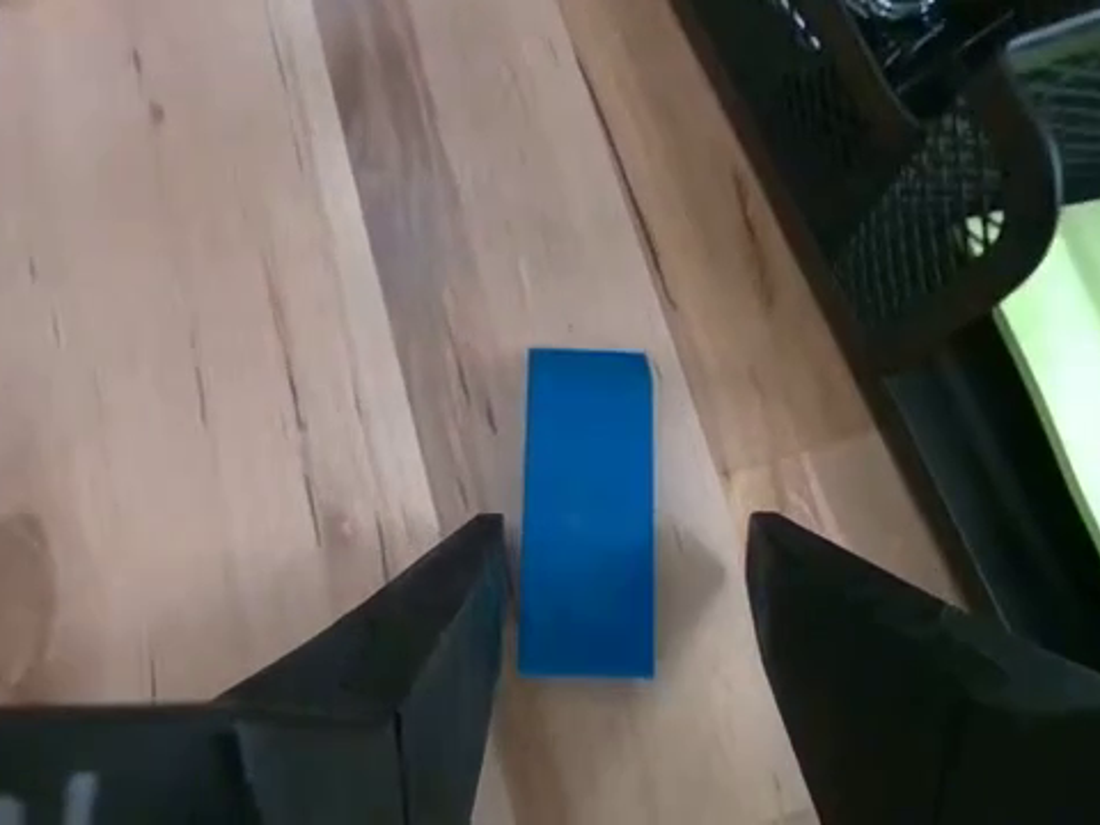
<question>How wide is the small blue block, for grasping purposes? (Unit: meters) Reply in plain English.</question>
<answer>The true width of the small blue block is 0.018 m.</answer>
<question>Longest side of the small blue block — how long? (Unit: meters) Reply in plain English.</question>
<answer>The longest visible dimension of the small blue block is 0.047 m.</answer>
